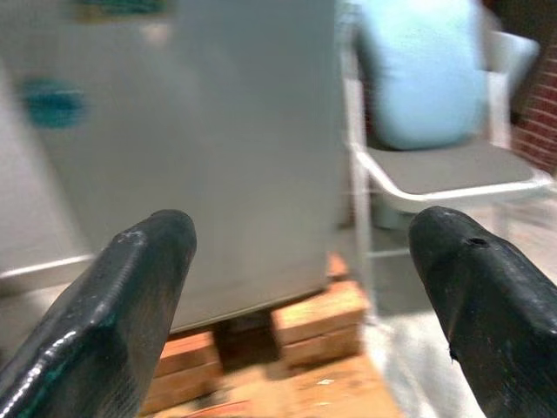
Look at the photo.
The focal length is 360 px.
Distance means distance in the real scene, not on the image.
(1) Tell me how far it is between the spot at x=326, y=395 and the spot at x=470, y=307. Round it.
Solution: Best guess: 86 cm.
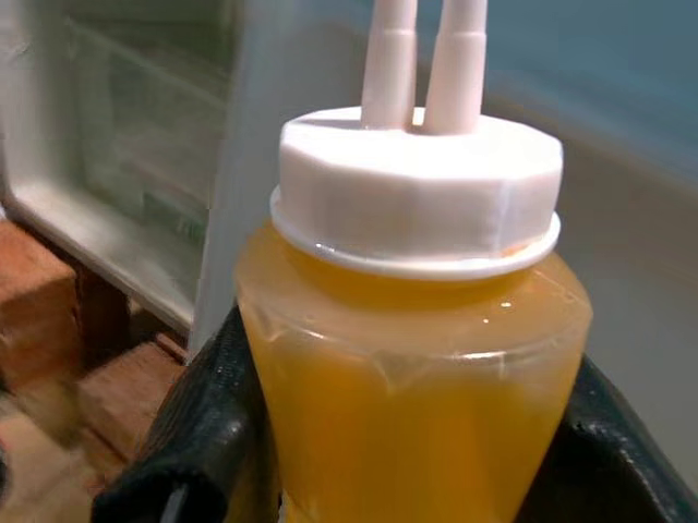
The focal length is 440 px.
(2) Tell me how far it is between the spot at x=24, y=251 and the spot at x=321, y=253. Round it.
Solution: Best guess: 64 cm.
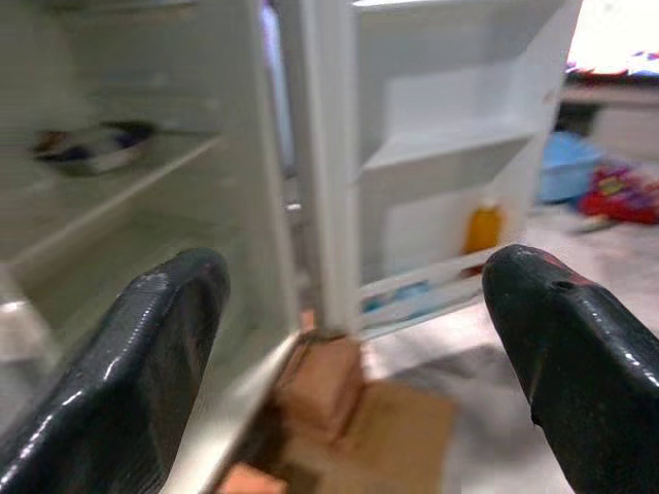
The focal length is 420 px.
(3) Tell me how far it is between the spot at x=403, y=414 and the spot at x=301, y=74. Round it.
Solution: Best guess: 78 cm.
